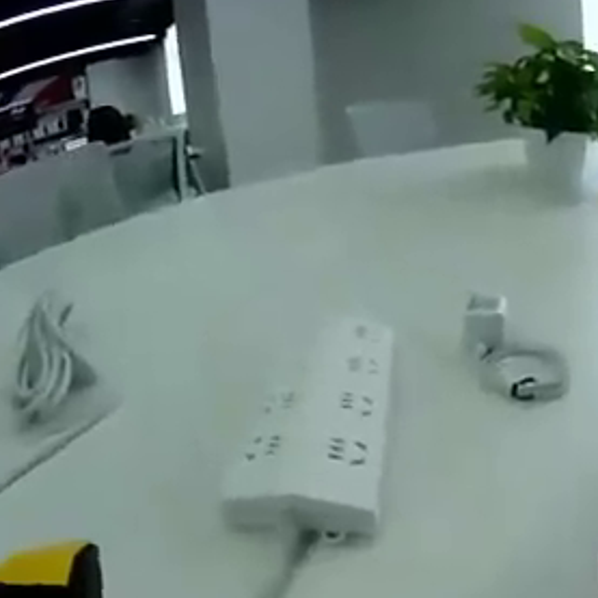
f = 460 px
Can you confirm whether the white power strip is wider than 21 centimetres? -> no
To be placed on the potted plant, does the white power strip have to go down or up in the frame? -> up
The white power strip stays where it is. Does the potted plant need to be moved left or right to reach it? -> left
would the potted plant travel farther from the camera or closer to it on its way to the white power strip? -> closer
